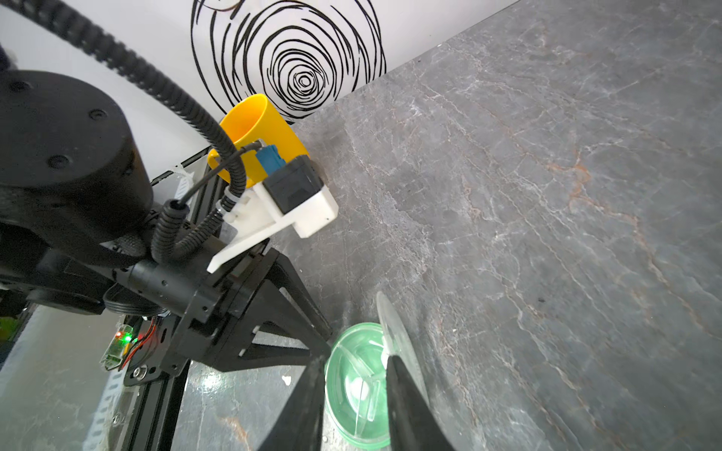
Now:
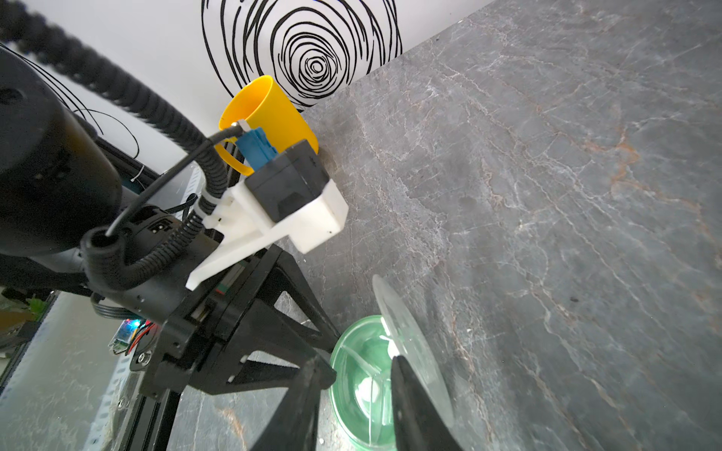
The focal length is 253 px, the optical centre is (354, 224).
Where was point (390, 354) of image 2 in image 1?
[384, 356]
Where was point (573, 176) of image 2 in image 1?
[539, 192]
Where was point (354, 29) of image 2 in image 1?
[341, 46]
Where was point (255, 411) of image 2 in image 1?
[259, 416]
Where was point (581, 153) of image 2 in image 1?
[545, 172]
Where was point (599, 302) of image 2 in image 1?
[561, 302]
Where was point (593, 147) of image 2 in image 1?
[555, 167]
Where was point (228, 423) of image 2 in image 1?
[231, 430]
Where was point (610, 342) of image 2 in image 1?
[570, 335]
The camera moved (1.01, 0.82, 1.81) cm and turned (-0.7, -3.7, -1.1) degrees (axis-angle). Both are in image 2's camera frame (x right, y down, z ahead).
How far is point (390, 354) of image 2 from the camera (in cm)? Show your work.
Same point in image 1: (384, 356)
Lens distortion: small, but non-square pixels can throw off triangulation
Depth by eye: about 17.4 cm
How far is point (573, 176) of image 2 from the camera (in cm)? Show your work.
Same point in image 1: (539, 192)
Lens distortion: small
Without the rotation = (539, 192) rotated by (0.7, 3.7, 1.1) degrees = (566, 191)
Shift in y = 191 - 176 = 15 px
Pixels from centre = 191 - 224 = -33 px
Depth = (focal length * move down - pixels from centre * move ahead) / shift = (253 * 0.82 - (-33) * 1.81) / 15 = (207.46 - (-59.73)) / 15 = 267.19 / 15 = 17.8 cm
